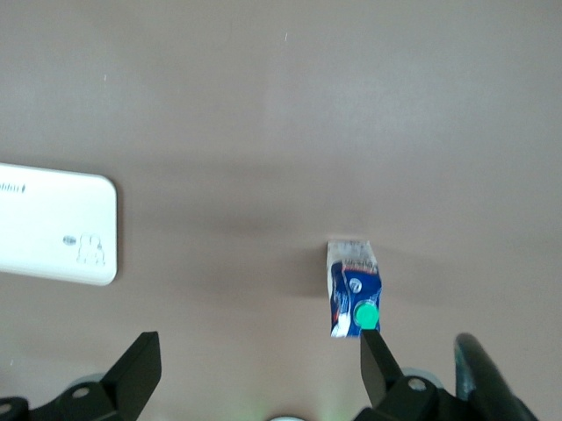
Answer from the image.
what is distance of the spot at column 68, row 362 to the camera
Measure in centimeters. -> 74.6
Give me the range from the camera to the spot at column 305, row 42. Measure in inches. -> 21.9
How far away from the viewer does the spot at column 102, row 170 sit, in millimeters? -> 637
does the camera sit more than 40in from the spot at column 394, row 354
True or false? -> False
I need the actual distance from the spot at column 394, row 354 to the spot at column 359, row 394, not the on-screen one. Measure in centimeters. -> 11.6
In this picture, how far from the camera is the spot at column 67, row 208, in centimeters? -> 65.5
